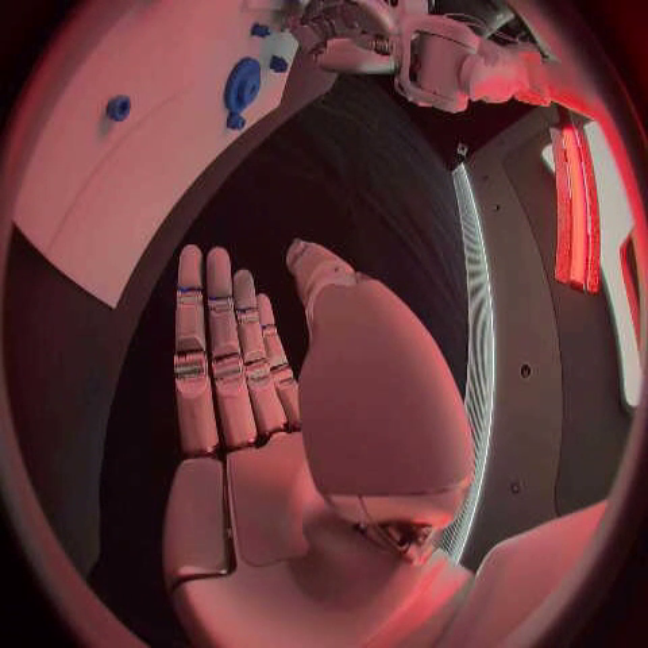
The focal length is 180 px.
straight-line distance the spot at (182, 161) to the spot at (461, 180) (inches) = 118
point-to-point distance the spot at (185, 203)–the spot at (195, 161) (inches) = 2
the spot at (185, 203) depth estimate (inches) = 8
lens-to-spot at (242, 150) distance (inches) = 10
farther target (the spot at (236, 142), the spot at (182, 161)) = spot at (236, 142)
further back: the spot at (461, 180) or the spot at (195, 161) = spot at (461, 180)
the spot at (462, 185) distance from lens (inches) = 67
